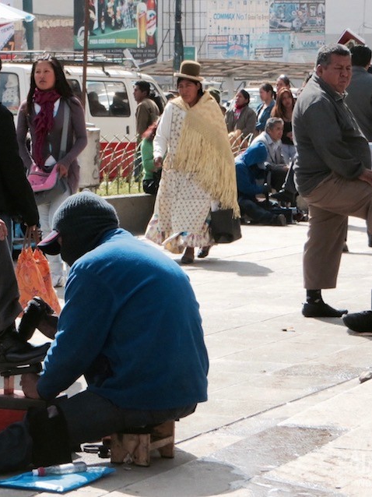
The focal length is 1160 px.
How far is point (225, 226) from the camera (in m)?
10.812
